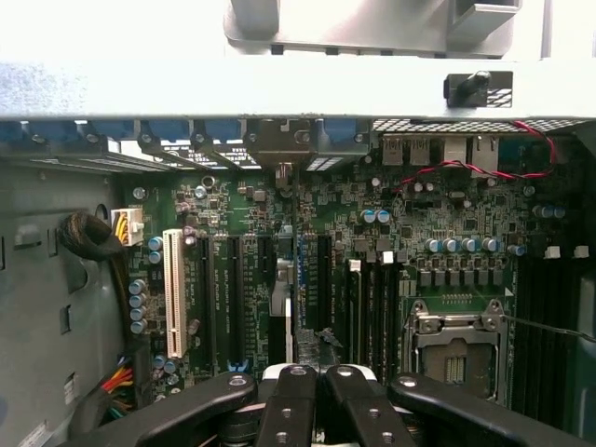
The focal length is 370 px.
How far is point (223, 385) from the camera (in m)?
0.099
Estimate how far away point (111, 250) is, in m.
0.204
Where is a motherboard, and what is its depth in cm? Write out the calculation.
Pixel: (389, 272)
Opposite edges: (129, 265), (517, 271)
Size in pixels = sqrt((517 - 129)^2 + (271 - 265)^2) = 388 px
True size ≈ 27.4 cm
Depth = focal length * true size / size in pixels = 370 * 27.4 / 388 = 26.1 cm
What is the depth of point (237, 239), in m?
0.245
